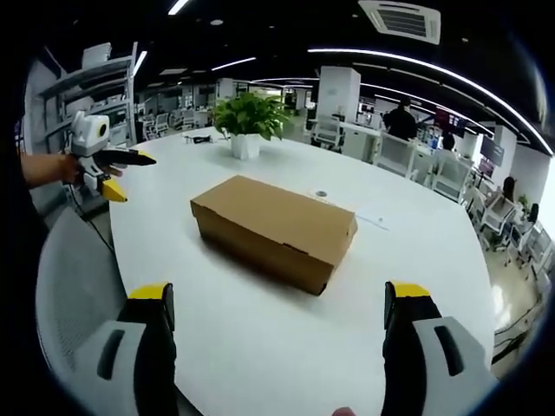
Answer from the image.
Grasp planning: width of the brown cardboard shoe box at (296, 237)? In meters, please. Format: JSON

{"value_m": 0.169}

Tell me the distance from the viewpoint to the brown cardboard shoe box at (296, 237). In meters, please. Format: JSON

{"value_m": 0.276}

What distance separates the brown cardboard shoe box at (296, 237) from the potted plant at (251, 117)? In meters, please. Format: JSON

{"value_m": 0.648}

